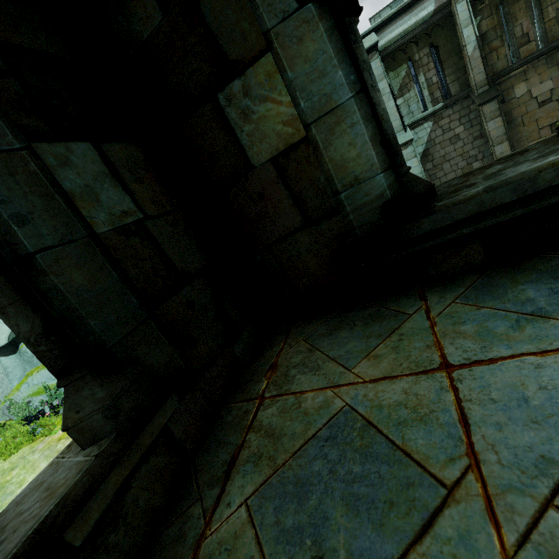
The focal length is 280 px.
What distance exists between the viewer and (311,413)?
1.18 meters

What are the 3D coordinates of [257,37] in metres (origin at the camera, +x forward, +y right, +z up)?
(1.35, -0.11, 1.17)

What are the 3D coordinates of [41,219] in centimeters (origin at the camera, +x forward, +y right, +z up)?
(106, -90, 23)

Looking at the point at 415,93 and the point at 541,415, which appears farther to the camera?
the point at 415,93

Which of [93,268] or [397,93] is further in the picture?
[397,93]

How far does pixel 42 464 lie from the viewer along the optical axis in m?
13.6

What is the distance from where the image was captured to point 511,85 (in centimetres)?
1245

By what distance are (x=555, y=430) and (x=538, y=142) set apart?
1.52 meters

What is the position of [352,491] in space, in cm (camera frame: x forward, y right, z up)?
(84, 22, -63)

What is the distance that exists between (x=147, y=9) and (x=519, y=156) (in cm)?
206

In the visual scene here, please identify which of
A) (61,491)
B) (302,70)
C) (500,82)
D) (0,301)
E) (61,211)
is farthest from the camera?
(500,82)

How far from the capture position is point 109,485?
3.21 feet

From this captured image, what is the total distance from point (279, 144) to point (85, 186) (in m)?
0.98

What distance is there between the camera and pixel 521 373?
0.90 m

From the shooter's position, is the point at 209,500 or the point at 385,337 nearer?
the point at 209,500

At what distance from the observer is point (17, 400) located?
2064 cm

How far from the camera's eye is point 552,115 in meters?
12.4

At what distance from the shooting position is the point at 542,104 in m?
12.3

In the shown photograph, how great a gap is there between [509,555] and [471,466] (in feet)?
0.61

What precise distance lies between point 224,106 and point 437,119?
16137 millimetres

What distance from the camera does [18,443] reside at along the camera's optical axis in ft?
48.9

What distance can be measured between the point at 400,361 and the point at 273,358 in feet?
2.53

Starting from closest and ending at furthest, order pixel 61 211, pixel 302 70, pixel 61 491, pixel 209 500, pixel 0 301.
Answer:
pixel 61 491, pixel 0 301, pixel 209 500, pixel 61 211, pixel 302 70
